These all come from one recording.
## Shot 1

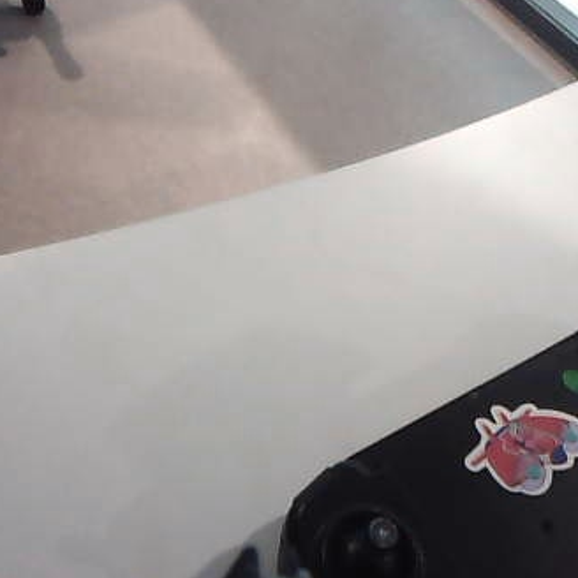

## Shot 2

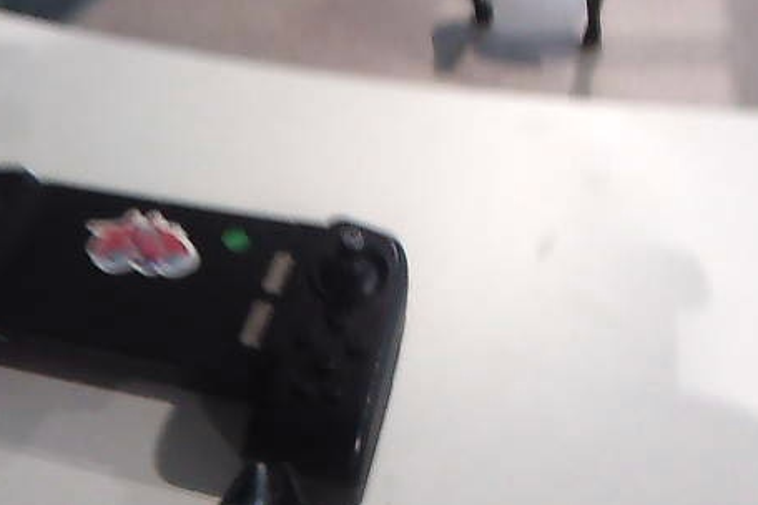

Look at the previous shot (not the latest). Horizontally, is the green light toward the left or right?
right
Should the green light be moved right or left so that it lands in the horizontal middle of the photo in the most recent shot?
right
